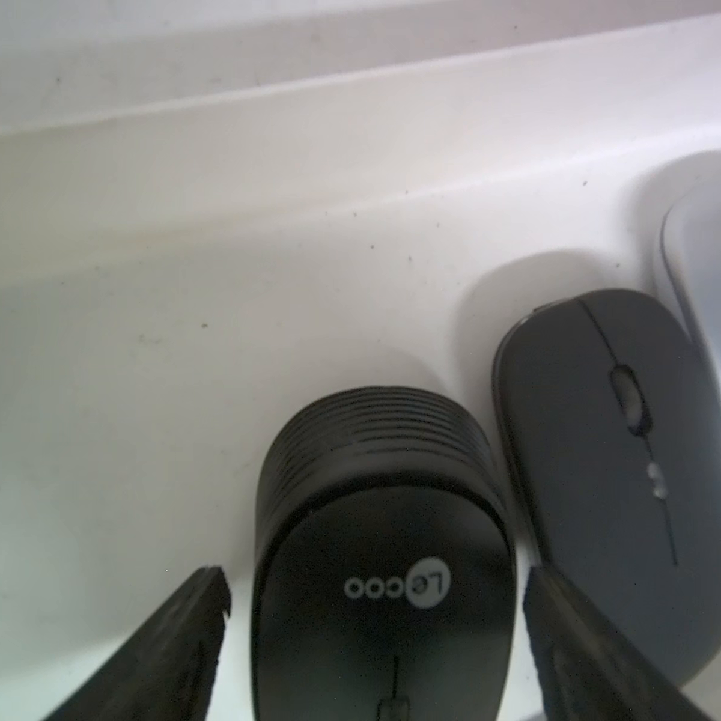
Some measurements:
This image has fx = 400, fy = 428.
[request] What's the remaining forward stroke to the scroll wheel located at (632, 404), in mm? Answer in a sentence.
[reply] In the gripper's forward direction, the gap from the tips to the scroll wheel located at (632, 404) measures 21 millimetres.
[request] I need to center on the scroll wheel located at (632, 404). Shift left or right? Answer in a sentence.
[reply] Aligning the TCP with the scroll wheel located at (632, 404) requires a shift to the right.
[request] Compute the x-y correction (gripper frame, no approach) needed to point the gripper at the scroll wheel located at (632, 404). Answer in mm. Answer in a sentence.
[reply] The alignment correction needed for the scroll wheel located at (632, 404) in the gripper's frame is 62 millimetres to the right and 34 millimetres up.
